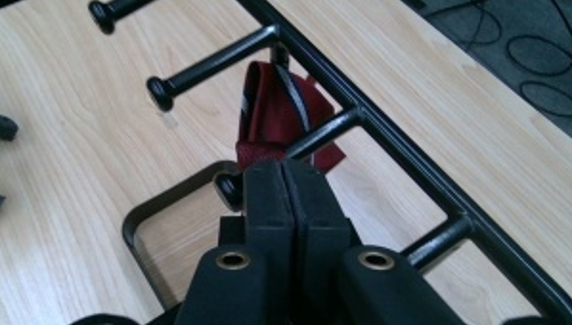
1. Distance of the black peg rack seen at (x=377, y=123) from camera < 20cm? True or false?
True
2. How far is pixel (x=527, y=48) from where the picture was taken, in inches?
Depth: 51.0in.
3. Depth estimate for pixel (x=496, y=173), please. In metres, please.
Pixel (x=496, y=173) sits about 0.347m away.
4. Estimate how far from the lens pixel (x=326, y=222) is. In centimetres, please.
It's 8.2cm away.
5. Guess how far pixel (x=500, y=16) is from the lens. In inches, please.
53.5in.
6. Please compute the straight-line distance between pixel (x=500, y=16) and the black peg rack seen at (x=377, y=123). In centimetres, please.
It's about 144.5cm.
